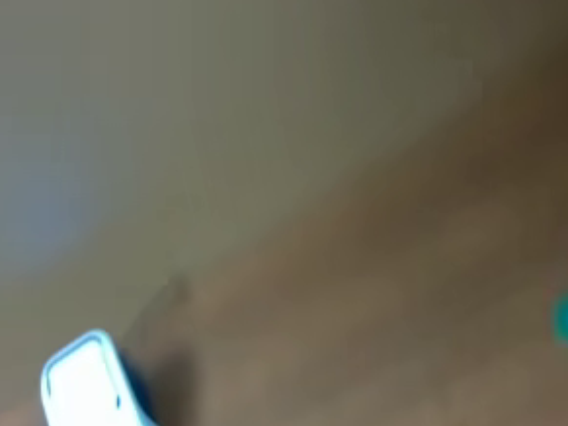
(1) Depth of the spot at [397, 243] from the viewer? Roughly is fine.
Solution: Around 26 inches
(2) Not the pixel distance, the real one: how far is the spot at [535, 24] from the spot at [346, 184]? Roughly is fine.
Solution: Around 11 inches
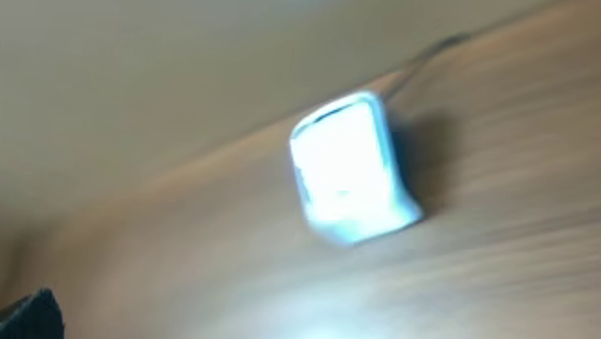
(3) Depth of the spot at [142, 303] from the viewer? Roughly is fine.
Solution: Around 33 inches
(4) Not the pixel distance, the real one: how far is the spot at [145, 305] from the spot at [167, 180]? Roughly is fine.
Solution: Around 7 inches
